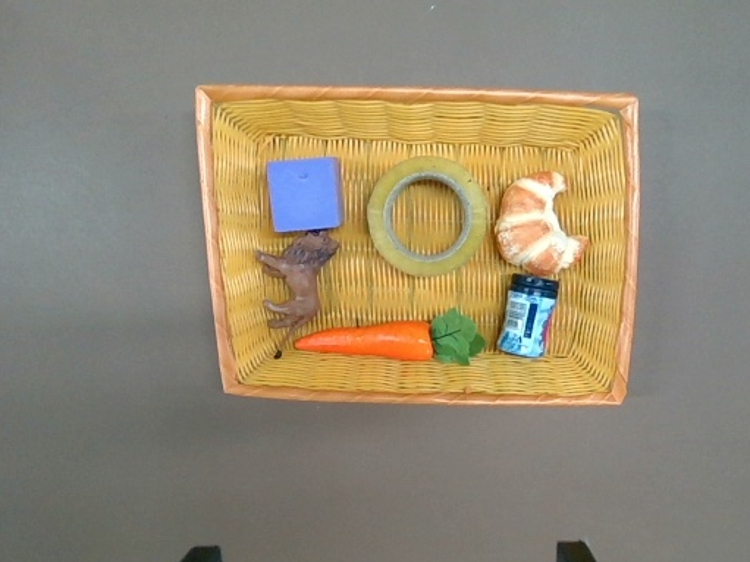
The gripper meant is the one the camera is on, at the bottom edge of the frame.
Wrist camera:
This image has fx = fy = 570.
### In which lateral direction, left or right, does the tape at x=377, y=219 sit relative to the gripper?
left

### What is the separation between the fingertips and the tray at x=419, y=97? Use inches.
16.8 in

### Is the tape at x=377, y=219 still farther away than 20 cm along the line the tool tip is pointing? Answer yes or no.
yes

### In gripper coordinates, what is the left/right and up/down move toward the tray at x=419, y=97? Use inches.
0.2 in right, 9.3 in up

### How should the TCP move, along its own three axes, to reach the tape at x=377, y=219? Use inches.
1.4 in left, 5.4 in up, 16.0 in forward

